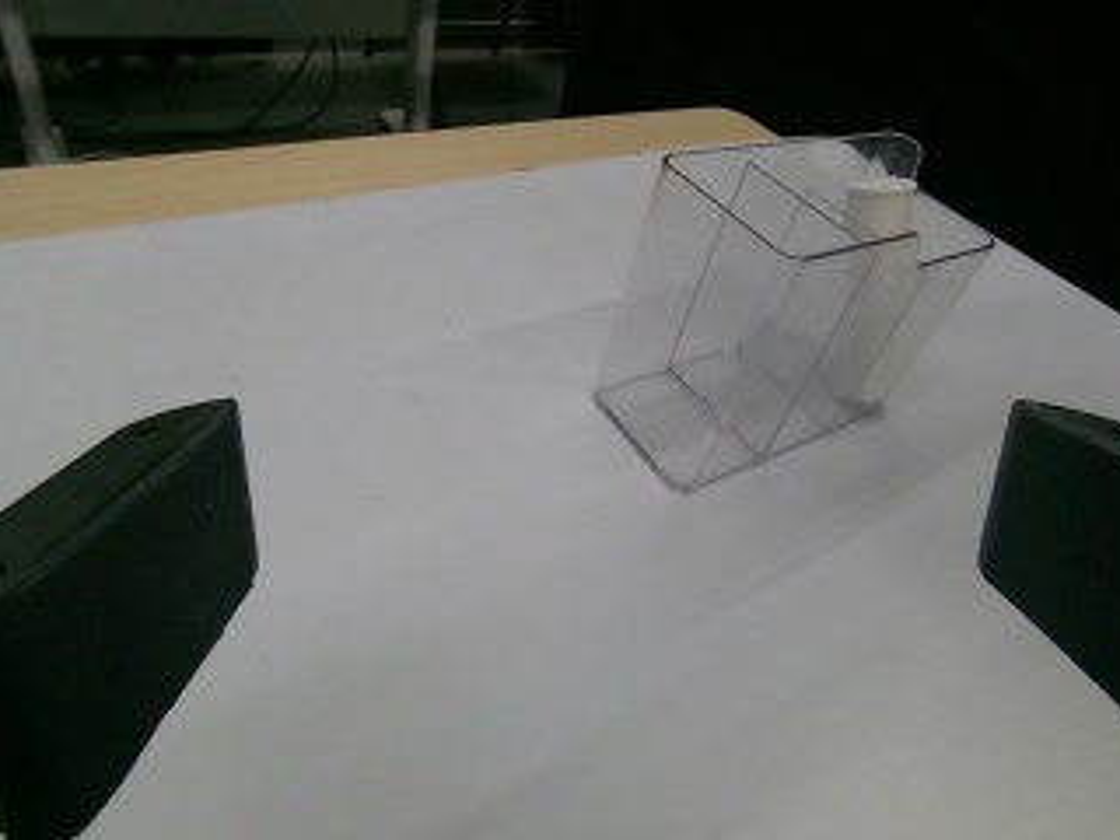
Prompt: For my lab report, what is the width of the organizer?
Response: 16.1 centimetres.

